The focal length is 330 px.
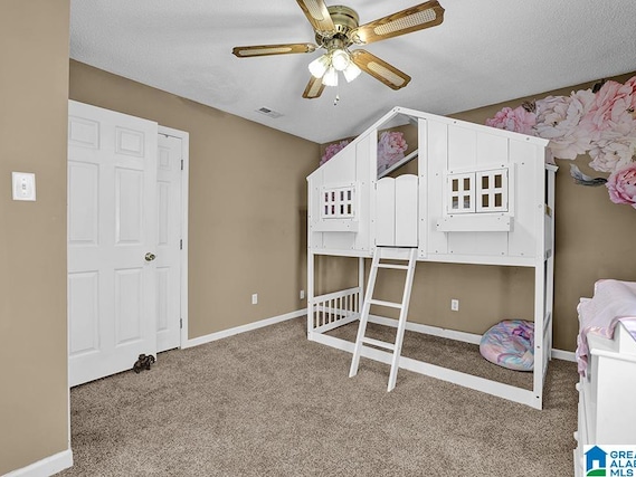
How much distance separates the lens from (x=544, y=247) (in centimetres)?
228

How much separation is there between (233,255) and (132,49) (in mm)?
2018

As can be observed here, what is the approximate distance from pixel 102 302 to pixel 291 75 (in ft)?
7.59

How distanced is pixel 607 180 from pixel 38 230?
3.87 meters

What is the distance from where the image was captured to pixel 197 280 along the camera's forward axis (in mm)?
3224

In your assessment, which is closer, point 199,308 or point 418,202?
point 418,202

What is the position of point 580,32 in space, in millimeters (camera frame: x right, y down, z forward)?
(1640, -1287, 2086)

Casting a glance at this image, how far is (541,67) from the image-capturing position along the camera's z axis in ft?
8.25

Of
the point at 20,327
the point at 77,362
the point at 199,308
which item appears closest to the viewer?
the point at 20,327

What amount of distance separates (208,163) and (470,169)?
2411mm

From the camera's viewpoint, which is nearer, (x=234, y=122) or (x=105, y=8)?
(x=105, y=8)

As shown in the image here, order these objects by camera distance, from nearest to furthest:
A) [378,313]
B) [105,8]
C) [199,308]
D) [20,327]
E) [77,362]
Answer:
[20,327] < [105,8] < [77,362] < [199,308] < [378,313]

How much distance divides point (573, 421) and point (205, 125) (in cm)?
369

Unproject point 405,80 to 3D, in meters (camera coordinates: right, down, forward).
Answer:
(0.57, -1.04, 2.17)

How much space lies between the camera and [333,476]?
1.50 meters

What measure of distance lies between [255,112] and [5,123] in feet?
7.77

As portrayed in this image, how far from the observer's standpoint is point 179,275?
10.1ft

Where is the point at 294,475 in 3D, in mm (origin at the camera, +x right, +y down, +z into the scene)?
(-111, 1094, 1504)

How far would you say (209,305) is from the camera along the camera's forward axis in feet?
10.9

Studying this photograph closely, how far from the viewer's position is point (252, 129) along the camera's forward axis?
3719 mm

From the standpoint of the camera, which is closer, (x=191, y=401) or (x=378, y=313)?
(x=191, y=401)

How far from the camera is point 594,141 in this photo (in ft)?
9.12

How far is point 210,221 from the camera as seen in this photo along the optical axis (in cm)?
333
